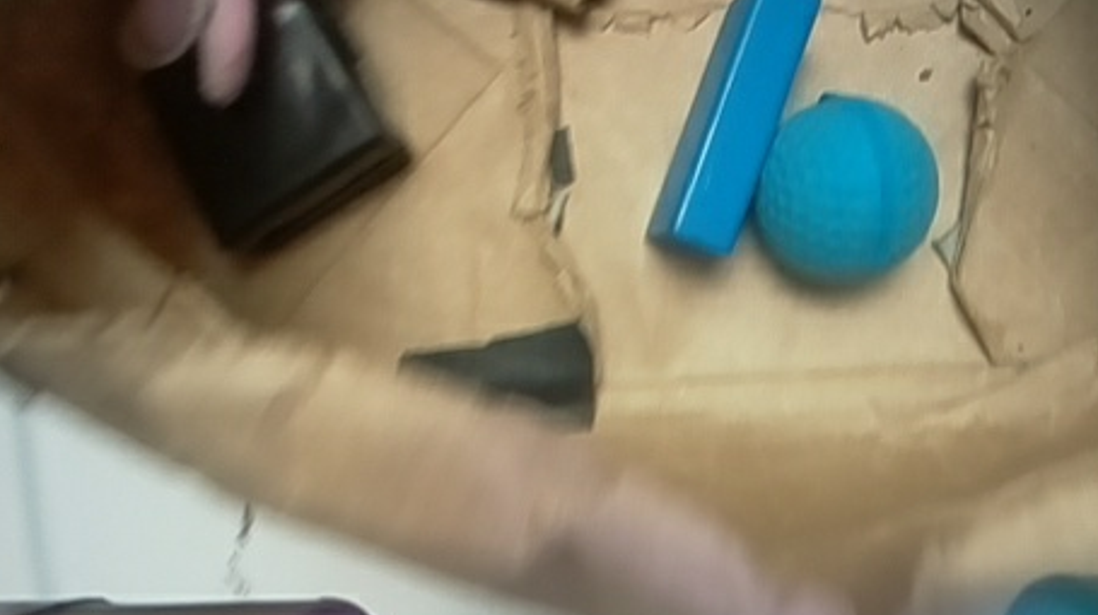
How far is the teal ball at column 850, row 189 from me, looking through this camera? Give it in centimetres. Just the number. 16.4
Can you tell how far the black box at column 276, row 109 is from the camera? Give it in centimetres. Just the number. 16.9
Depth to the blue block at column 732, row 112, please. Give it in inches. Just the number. 6.6
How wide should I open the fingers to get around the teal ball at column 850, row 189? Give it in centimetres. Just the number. 3.8
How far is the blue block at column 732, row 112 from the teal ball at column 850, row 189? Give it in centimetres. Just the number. 3.0
